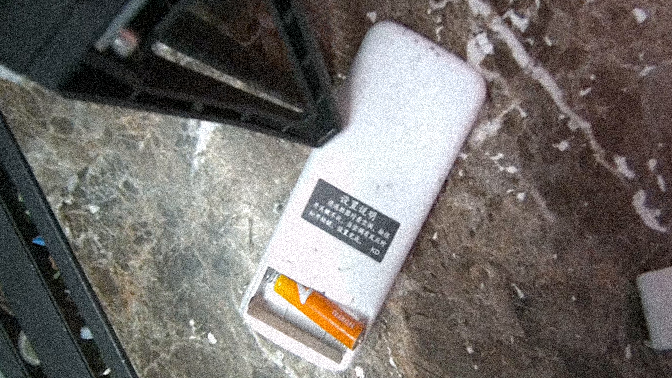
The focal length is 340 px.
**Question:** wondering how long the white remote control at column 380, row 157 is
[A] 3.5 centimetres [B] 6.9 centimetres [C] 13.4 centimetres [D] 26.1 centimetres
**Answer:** [C] 13.4 centimetres

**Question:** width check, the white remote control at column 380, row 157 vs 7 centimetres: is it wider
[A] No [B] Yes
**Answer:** [A] No

